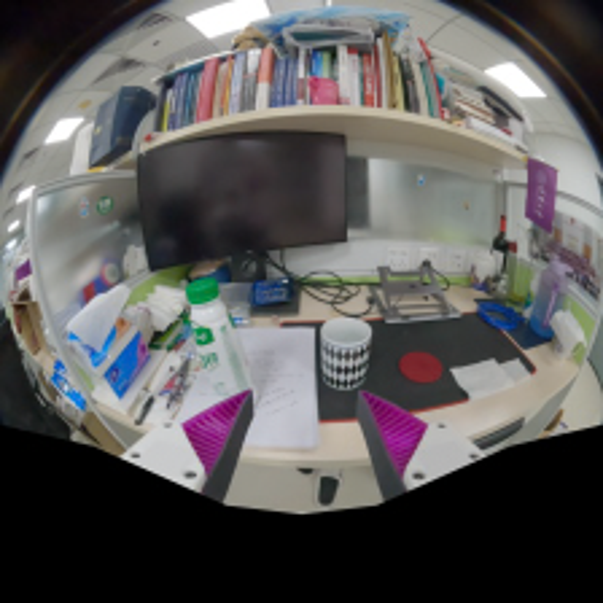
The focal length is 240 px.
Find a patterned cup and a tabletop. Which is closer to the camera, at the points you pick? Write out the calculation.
Patterned cup: at (345, 353), depth ≈ 33.0 cm
Tabletop: at (378, 429), depth ≈ 9.6 cm
Depths: 9.6 < 33.0
Answer: tabletop
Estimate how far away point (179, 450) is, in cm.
6.9
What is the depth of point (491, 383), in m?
0.302
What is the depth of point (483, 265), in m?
0.592
